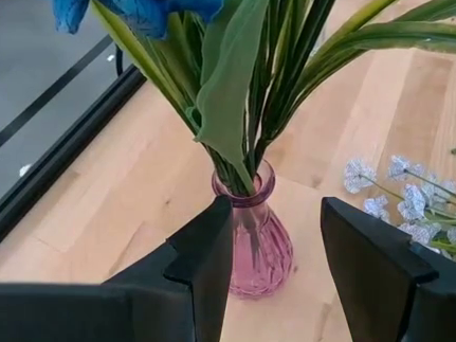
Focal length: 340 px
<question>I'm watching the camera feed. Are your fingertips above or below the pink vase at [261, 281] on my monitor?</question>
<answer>In the photo, the fingertips are above the pink vase at [261, 281].</answer>
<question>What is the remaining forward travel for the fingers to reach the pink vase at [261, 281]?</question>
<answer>The pink vase at [261, 281] is 0.117 m ahead.</answer>
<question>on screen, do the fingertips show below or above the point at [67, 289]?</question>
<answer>In the image, the fingertips are above the point at [67, 289].</answer>
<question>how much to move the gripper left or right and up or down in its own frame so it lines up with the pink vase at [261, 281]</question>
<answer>Go 0.001 m right and 0.121 m down.</answer>
